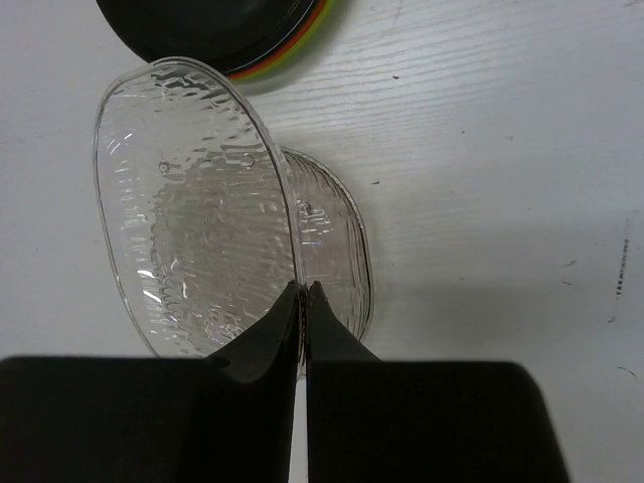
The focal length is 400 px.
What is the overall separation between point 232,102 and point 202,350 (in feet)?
0.409

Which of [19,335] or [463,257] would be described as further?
[19,335]

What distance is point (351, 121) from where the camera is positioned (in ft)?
0.733

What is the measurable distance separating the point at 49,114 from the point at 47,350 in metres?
0.202

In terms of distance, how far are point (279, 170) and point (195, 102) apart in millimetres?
50

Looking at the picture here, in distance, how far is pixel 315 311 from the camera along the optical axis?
0.112 meters

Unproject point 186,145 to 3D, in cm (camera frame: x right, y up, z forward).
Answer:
(-6.4, 4.8, 18.4)

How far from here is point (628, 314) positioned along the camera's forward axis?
7.94 inches

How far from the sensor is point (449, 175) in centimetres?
21.4

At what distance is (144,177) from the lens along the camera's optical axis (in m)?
0.195

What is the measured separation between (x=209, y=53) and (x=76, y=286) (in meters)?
0.219

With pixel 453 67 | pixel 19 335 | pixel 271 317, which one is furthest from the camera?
pixel 19 335

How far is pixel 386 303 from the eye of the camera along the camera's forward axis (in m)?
0.240

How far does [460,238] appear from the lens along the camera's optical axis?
21.9 centimetres

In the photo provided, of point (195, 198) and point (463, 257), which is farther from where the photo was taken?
point (463, 257)

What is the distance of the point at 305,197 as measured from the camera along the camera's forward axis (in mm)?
232

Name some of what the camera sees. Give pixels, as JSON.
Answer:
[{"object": "clear plate", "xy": [191, 201]}]

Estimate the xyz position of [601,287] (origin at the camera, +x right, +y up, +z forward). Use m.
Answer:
(0.145, -0.021, 0.203)
